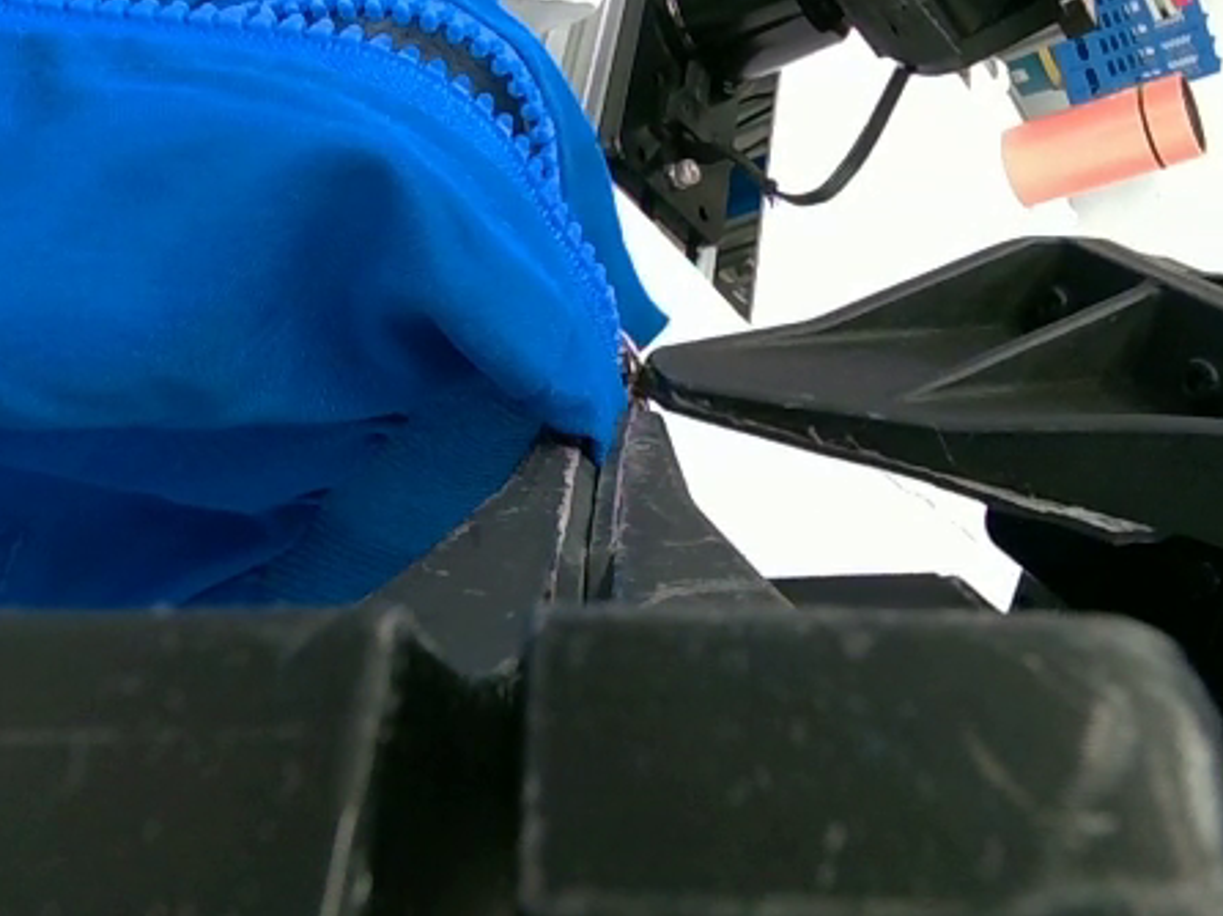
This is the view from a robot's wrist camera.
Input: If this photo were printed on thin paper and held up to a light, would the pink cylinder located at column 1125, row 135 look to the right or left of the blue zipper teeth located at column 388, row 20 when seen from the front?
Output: right
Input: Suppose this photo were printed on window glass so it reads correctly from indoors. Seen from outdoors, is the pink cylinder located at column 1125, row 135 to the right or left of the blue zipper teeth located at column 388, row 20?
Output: left
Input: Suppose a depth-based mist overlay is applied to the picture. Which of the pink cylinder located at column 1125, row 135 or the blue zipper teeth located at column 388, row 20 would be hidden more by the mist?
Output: the pink cylinder
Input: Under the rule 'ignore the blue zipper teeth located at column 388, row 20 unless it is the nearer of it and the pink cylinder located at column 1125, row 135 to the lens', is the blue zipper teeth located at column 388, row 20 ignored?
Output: no
